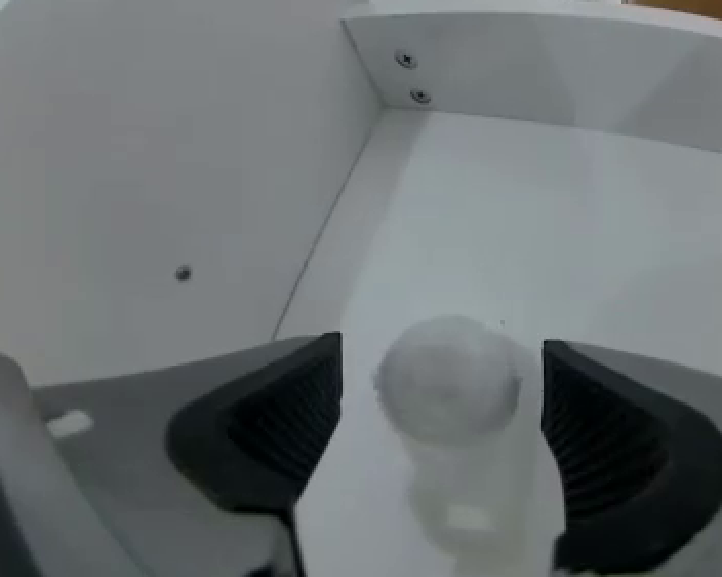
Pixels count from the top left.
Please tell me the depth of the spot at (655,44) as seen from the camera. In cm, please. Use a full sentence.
From the lens, the spot at (655,44) is about 6.6 cm away.

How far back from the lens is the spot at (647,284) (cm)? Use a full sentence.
The spot at (647,284) appears at a camera distance of 11.8 cm.

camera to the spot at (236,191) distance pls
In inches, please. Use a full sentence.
The spot at (236,191) lies at roughly 5.7 in from the camera.

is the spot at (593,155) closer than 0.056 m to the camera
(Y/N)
N

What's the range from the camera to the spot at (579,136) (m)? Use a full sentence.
The distance from the camera to the spot at (579,136) is 0.139 m.

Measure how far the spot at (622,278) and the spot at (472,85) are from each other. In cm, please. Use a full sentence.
The 3D distance between the spot at (622,278) and the spot at (472,85) comes to 14.2 cm.

